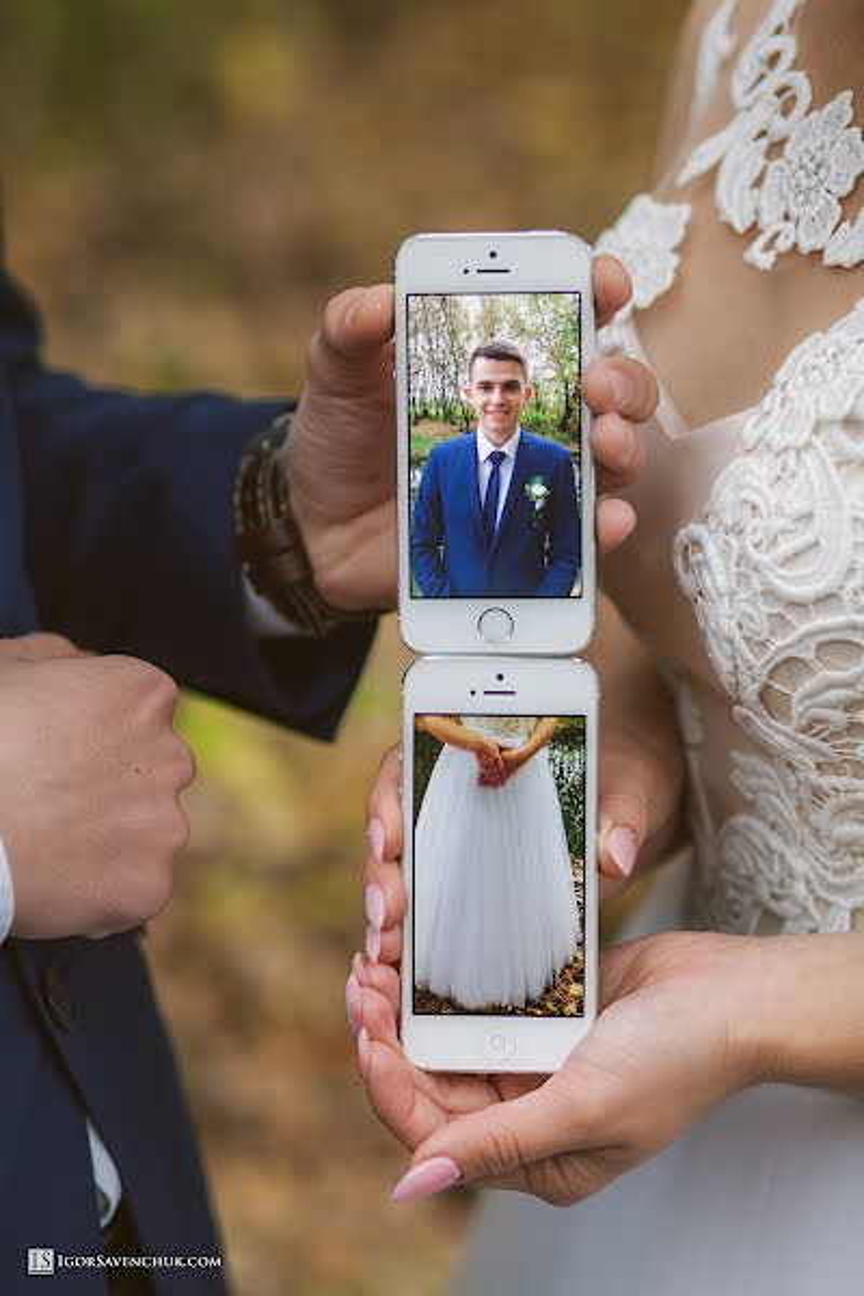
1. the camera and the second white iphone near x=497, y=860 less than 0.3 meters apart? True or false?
false
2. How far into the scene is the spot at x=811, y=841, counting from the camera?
The camera is 0.697 meters from the spot at x=811, y=841.
